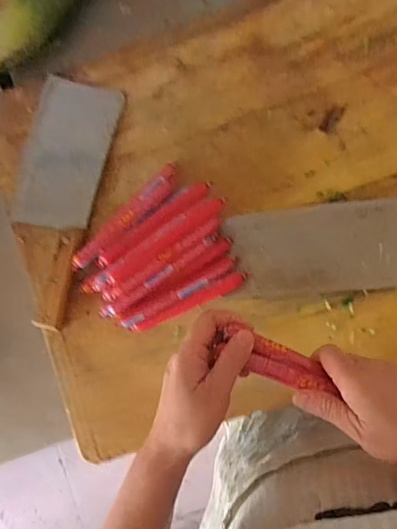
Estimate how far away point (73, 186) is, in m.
0.479
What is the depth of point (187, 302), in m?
0.467
